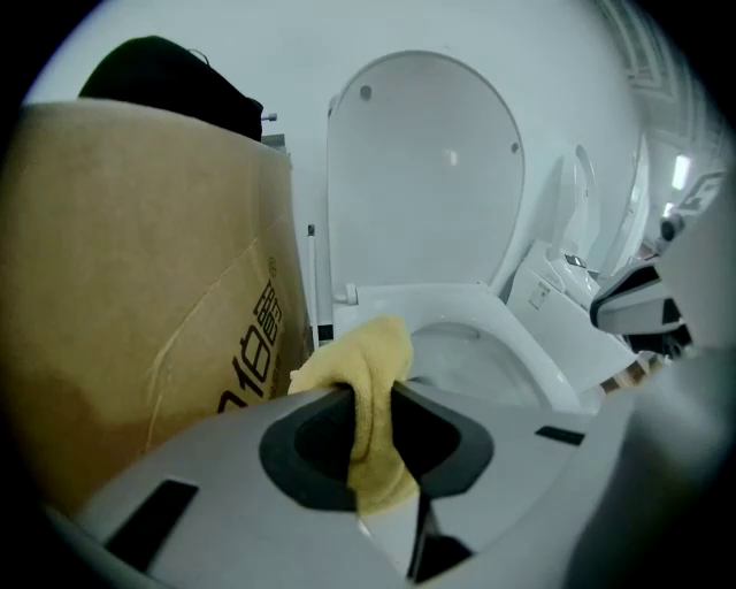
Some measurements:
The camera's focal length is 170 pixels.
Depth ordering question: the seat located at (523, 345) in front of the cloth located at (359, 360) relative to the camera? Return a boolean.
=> False
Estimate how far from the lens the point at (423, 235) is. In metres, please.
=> The point at (423, 235) sits about 0.264 metres away.
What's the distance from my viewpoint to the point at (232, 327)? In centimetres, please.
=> Roughly 14.3 centimetres.
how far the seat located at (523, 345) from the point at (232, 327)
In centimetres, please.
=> The distance is about 42.2 centimetres.
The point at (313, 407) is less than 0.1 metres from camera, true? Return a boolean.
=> True
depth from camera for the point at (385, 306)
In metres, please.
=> The depth is 0.277 metres.
